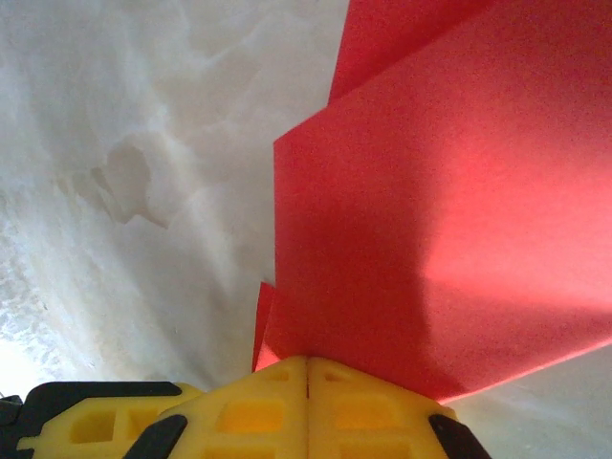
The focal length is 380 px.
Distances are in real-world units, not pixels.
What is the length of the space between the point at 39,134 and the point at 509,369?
0.186 meters

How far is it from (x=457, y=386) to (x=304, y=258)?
0.037 metres

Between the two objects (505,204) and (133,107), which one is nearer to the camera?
(505,204)

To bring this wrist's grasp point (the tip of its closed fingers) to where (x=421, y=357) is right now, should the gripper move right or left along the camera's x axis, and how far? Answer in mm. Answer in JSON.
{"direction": "right", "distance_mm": 20}

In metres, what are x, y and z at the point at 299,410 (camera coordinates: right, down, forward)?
(-0.001, 0.031, 0.065)

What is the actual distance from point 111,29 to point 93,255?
0.094 m

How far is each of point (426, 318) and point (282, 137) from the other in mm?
45

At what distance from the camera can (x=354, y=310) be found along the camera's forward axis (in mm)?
74

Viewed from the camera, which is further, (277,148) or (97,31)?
(97,31)

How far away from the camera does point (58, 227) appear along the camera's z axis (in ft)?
0.575

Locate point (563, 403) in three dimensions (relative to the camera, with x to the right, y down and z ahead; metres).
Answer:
(0.041, 0.027, 0.059)

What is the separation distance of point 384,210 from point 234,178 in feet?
0.139

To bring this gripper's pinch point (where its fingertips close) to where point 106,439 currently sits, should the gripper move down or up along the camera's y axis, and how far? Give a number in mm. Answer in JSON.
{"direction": "down", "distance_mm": 22}

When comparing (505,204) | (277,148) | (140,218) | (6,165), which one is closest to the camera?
(505,204)

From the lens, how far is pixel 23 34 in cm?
13.9

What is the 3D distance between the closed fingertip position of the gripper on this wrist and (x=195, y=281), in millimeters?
46

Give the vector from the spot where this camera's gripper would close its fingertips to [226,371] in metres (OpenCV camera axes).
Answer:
(-0.026, 0.009, 0.026)

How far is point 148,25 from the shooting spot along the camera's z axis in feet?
0.309

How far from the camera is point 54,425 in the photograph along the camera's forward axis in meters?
0.093

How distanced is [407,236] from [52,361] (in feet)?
0.956

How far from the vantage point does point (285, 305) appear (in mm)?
87

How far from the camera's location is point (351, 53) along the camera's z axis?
62 mm

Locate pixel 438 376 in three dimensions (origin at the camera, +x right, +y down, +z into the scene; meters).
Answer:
(0.023, 0.025, 0.066)

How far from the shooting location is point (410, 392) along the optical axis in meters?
0.071

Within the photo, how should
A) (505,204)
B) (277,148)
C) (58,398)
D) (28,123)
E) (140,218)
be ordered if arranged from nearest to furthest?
(505,204) → (277,148) → (58,398) → (140,218) → (28,123)

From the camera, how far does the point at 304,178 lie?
7.3 cm

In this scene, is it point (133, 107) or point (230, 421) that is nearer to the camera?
point (230, 421)
